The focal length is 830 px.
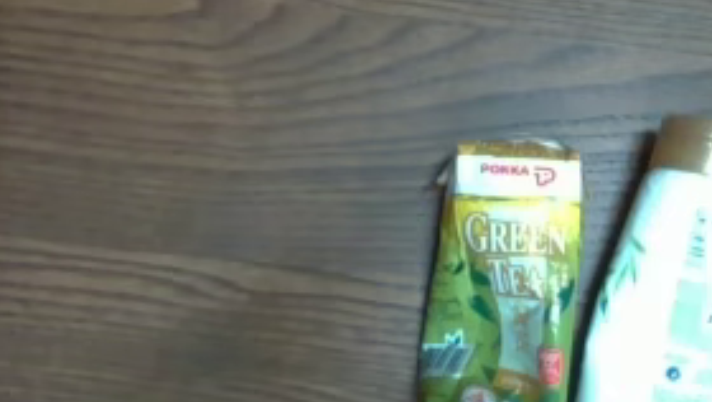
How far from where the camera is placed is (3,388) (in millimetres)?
390

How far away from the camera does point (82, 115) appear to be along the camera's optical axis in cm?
40.2

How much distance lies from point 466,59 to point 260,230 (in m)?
0.124

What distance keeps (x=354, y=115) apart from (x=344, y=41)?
0.035 meters

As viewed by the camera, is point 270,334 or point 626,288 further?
point 270,334

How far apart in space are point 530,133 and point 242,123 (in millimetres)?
133

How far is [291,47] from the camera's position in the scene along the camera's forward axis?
39.9 cm

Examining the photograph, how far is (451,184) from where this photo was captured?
350 mm

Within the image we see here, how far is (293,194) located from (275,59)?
0.064 m

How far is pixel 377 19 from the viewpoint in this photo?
397 mm

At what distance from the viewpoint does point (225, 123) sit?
397 millimetres

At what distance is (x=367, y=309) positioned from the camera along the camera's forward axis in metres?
0.380

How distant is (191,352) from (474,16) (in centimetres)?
20.2

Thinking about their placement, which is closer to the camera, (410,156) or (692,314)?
(692,314)

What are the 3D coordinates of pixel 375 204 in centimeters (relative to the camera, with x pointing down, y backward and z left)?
(0.2, -38.6, -1.0)

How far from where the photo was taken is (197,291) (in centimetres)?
38.8

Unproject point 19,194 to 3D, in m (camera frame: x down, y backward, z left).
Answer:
(-0.002, -0.400, 0.147)

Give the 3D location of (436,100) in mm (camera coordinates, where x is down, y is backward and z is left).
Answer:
(-47, -390, -39)

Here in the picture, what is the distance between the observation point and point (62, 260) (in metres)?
0.395

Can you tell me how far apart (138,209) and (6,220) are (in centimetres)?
5.8

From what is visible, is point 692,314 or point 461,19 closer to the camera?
point 692,314
